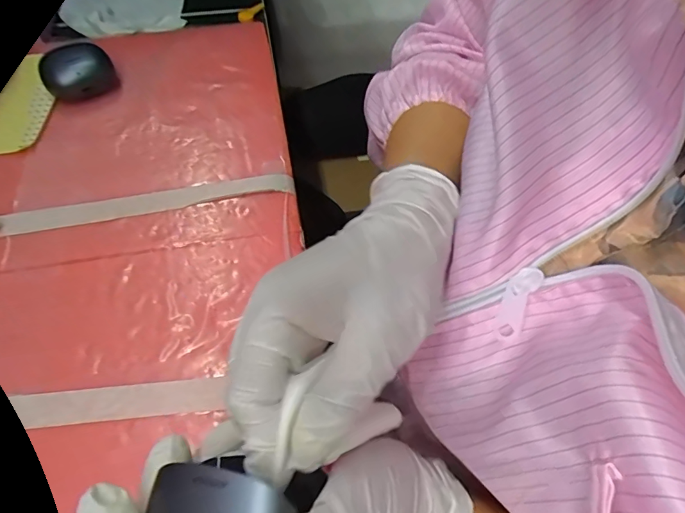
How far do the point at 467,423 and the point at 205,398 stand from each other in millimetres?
151

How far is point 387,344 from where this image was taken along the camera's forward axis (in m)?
0.160

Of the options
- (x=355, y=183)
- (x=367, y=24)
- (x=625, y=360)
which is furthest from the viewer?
(x=367, y=24)

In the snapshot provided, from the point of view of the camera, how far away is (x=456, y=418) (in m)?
0.201

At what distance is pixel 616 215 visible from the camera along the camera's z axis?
0.179 meters

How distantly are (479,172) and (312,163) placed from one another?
16.86 inches

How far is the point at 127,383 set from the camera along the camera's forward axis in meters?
0.267

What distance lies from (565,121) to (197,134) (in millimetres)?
284

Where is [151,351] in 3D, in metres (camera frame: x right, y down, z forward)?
(-0.117, 0.058, 0.276)

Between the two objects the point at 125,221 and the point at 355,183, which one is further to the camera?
the point at 355,183

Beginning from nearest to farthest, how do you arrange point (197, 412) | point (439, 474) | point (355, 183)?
point (439, 474), point (197, 412), point (355, 183)

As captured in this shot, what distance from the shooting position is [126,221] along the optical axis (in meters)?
0.324

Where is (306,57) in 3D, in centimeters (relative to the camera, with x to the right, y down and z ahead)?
(-7.5, -41.1, 93.1)

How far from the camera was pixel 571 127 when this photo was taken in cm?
19.1

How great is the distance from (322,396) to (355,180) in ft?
1.592

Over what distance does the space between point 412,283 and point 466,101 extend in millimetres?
160

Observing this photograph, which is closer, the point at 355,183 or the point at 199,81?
the point at 199,81

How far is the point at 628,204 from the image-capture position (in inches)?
6.92

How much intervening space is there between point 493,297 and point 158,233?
0.237m

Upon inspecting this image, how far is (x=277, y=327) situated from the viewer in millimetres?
160

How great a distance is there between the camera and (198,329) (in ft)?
0.938

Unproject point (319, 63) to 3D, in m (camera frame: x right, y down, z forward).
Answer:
(-0.050, -0.421, 0.987)

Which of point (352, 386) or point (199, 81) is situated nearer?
point (352, 386)
